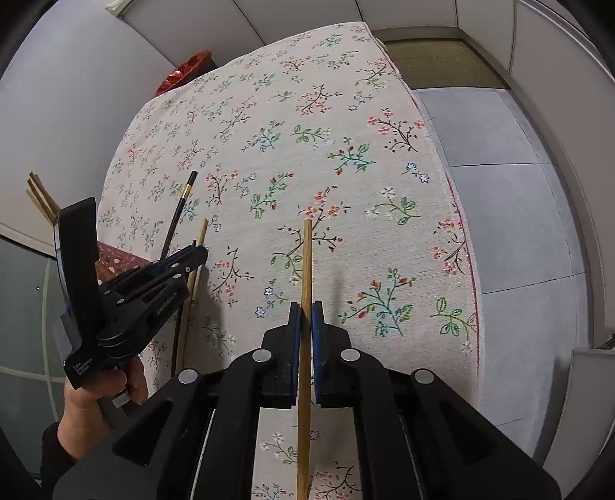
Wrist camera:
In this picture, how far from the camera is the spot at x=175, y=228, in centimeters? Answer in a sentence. It's 27.0 cm away.
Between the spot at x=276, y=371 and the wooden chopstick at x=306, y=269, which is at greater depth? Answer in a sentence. The wooden chopstick at x=306, y=269, it's more distant.
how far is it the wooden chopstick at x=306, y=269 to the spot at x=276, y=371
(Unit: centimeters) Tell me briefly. approx 6.7 cm
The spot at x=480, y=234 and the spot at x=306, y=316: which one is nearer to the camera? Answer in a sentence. That's the spot at x=306, y=316.
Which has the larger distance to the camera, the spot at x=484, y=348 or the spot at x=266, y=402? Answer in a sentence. The spot at x=484, y=348 is the more distant one.
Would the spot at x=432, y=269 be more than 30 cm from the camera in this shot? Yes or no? no
